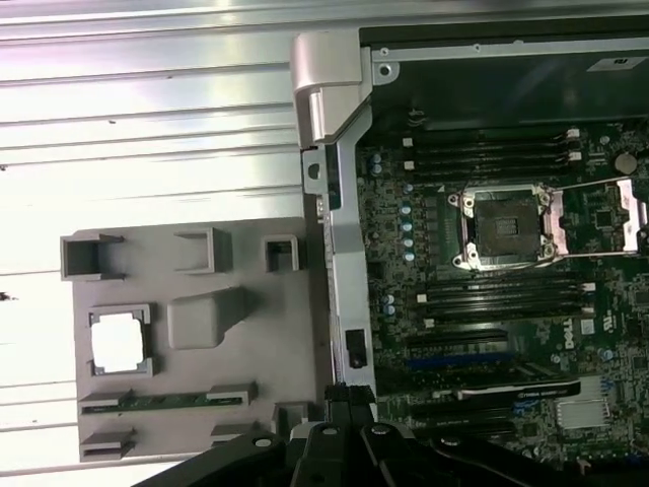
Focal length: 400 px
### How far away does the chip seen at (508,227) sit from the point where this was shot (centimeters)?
Close to 36 centimeters.

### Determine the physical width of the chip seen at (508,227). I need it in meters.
About 0.06 meters, judging by the image.

